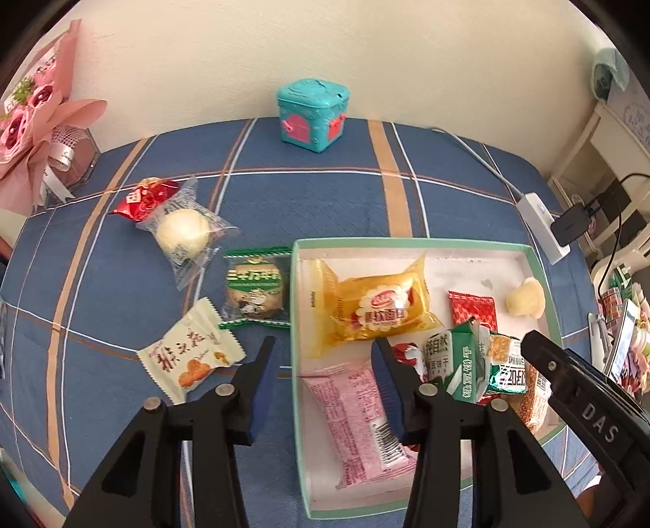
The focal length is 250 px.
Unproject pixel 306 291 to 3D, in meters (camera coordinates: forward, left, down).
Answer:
(0.211, 0.014, 0.010)

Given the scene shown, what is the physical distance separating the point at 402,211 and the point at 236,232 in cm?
18.5

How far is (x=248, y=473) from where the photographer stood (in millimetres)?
153

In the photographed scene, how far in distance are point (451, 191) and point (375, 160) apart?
0.112 metres

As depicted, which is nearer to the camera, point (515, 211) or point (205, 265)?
point (205, 265)

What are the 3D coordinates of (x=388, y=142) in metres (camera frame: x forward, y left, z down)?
(0.332, -0.098, -0.207)

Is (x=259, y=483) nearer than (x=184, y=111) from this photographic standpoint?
Yes

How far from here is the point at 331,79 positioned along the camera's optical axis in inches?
11.85

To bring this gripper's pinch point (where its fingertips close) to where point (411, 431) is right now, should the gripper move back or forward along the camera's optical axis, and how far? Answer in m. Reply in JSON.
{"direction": "back", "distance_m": 0.068}

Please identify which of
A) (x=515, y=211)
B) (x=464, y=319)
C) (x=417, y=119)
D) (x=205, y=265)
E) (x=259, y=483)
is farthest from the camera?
(x=417, y=119)

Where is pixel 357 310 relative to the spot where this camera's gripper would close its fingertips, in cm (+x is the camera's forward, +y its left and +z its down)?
(4.4, -2.4, -1.2)

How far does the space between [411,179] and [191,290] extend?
11.39 inches

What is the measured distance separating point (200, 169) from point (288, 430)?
32.6cm

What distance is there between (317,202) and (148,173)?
274 mm

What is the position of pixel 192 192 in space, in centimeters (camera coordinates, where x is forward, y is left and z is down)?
(22.6, 13.8, -9.1)

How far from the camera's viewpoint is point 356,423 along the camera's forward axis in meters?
0.148

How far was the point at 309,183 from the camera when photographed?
279 millimetres

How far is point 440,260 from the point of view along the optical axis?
0.808ft

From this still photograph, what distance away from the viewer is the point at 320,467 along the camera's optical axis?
15.9 cm

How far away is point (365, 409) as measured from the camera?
15.3 cm

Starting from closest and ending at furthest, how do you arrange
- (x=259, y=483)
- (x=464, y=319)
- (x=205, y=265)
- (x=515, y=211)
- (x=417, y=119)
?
(x=259, y=483), (x=464, y=319), (x=205, y=265), (x=515, y=211), (x=417, y=119)

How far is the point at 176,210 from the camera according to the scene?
209 mm

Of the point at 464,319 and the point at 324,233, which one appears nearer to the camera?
the point at 464,319

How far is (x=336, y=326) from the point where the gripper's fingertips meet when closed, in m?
0.049

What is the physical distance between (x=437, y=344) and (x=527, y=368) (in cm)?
10.7

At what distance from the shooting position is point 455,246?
0.233m

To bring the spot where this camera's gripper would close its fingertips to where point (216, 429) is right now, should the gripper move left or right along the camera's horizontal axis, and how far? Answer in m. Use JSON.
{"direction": "left", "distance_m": 0.030}
